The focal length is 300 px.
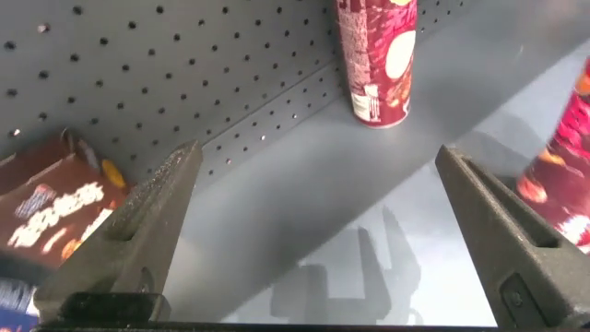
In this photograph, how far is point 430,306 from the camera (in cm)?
24.1

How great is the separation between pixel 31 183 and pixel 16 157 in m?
0.038

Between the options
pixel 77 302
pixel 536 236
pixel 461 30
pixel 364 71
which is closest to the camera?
pixel 77 302

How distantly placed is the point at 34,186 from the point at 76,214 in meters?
0.040

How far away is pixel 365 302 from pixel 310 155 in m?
0.173

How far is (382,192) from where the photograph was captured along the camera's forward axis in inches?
12.24

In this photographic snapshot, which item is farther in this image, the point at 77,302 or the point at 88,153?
the point at 88,153

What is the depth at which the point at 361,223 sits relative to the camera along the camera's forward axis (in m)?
0.296

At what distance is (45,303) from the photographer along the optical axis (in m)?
0.062

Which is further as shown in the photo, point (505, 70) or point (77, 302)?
point (505, 70)

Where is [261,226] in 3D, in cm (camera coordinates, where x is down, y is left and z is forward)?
(6.0, 3.5, 32.0)

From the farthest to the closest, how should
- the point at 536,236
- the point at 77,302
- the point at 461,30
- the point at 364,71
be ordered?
the point at 461,30 → the point at 364,71 → the point at 536,236 → the point at 77,302

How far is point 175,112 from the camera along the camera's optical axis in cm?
30.2

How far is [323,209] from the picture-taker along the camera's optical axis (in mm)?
315

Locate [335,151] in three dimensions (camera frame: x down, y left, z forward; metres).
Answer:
(-0.020, -0.047, 0.356)

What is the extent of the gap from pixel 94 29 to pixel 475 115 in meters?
0.374

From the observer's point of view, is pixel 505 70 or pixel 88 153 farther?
pixel 505 70

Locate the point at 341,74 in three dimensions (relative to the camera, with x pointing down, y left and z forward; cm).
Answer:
(-12.0, -5.9, 38.4)

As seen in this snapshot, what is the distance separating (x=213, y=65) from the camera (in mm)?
296

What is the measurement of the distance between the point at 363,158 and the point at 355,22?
141 mm

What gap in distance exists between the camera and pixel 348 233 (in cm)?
29.3

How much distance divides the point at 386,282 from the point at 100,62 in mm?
298

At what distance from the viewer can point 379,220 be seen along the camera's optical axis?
29.3 centimetres
